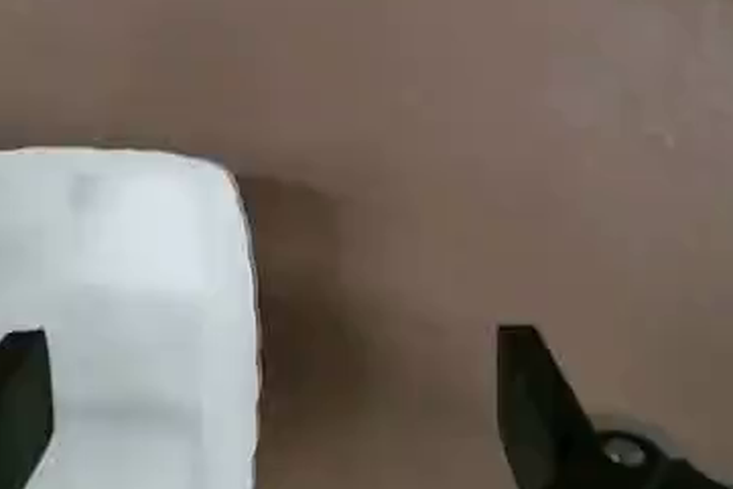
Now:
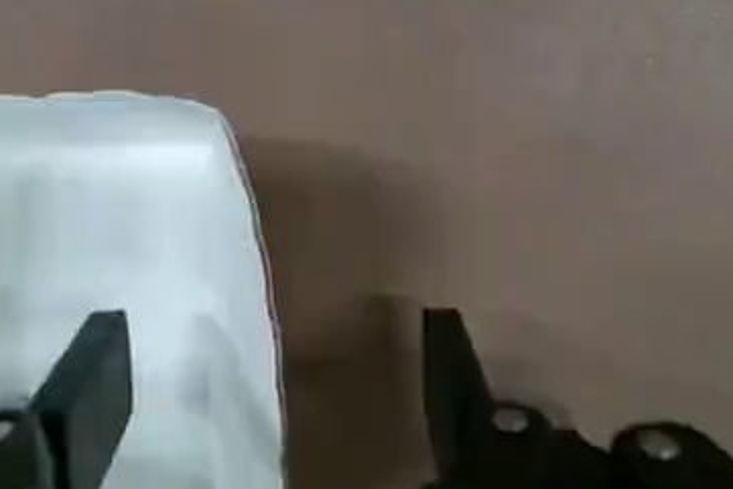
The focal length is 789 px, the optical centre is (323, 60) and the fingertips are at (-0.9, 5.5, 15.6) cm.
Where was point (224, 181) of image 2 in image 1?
[230, 214]
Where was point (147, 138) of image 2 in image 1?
[179, 184]
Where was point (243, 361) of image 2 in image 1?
[232, 343]
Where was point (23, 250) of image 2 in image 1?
[88, 251]
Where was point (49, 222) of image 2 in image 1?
[107, 233]
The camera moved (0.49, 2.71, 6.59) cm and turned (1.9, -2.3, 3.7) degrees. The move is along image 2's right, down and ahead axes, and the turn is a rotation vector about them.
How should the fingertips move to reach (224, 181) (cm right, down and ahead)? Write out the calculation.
Same point in image 1: (230, 214)
Lens distortion: small
Corrected for the turn = (230, 214) rotated by (-1.9, 2.3, -3.7) degrees = (272, 245)
Shift in y = 245 - 181 = 64 px
Pixels from centre = 245 - 60 = 185 px
Depth = (focal length * move down - pixels from centre * move ahead) / shift = (789 * 2.71 - 185 * 6.59) / 64 = (2138.19 - 1219.15) / 64 = 919.04 / 64 = 14.4 cm
Right of the camera = (x - centre x) * depth / focal length = (224 - 323) * 14.4 / 789 = -1.8 cm
Down from the camera = (y - centre y) * depth / focal length = (181 - 60) * 14.4 / 789 = 2.2 cm
From the fingertips = (right, down, depth) - fingertips = (-1.8, 2.2, 14.4) - (-0.9, 5.5, 15.6) = (-0.9, -3.3, -1.2) cm
Between the fingers? no
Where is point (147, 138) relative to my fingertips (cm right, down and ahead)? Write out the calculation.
Same point in image 1: (179, 184)
Lens distortion: small
Corrected for the turn = (179, 184) rotated by (-1.9, 2.3, -3.7) degrees = (220, 218)
Shift in y = 218 - 138 = 80 px
Pixels from centre = 218 - 60 = 158 px
Depth = (focal length * move down - pixels from centre * move ahead) / shift = (789 * 2.71 - 158 * 6.59) / 80 = (2138.19 - 1041.22) / 80 = 1096.97 / 80 = 13.7 cm
Right of the camera = (x - centre x) * depth / focal length = (147 - 323) * 13.7 / 789 = -3.1 cm
Down from the camera = (y - centre y) * depth / focal length = (138 - 60) * 13.7 / 789 = 1.4 cm
From the fingertips = (right, down, depth) - fingertips = (-3.1, 1.4, 13.7) - (-0.9, 5.5, 15.6) = (-2.2, -4.1, -1.9) cm
Between the fingers? no
